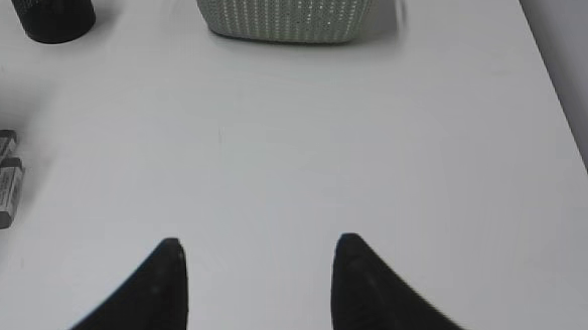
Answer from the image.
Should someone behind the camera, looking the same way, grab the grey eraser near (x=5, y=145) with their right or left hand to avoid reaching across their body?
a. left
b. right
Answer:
a
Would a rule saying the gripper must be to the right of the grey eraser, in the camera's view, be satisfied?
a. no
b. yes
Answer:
b
